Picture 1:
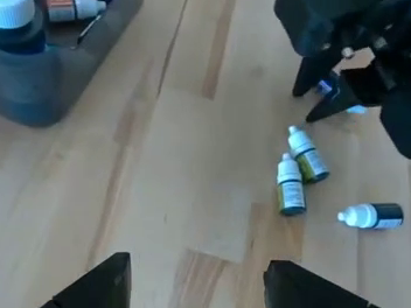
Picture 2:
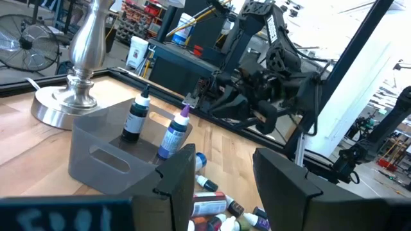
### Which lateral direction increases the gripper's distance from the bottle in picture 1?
Left

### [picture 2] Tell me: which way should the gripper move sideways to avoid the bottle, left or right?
Right

